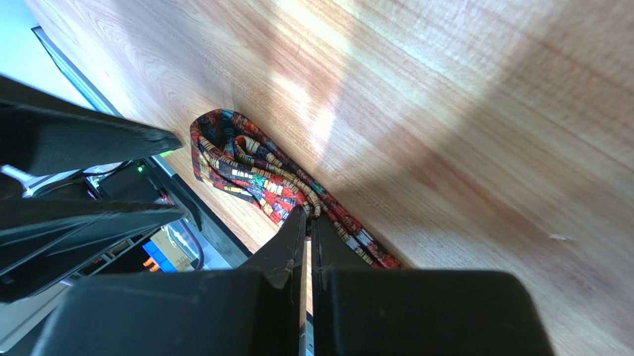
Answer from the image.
**Question:** From the tips of the fingers, how far is it to the fabric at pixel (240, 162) in centimeters?
**Answer:** Roughly 4.0 cm.

